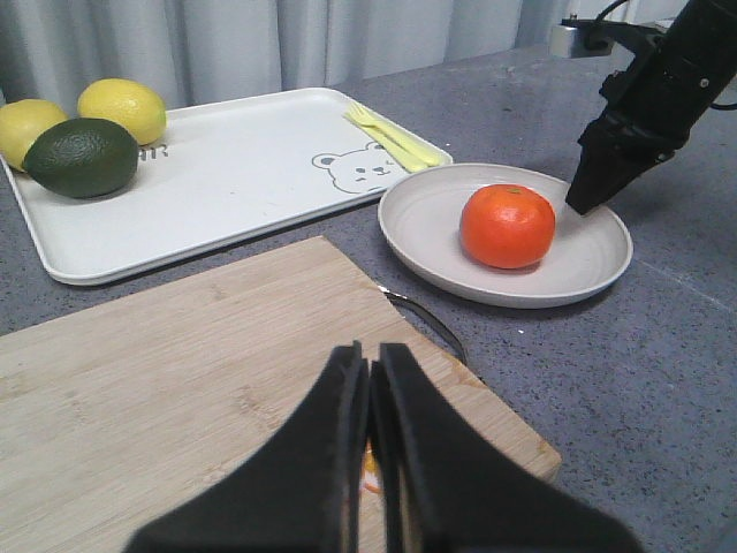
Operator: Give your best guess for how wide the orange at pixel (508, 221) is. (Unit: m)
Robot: around 0.068 m
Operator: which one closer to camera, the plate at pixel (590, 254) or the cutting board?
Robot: the cutting board
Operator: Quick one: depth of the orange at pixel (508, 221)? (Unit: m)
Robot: around 0.407 m
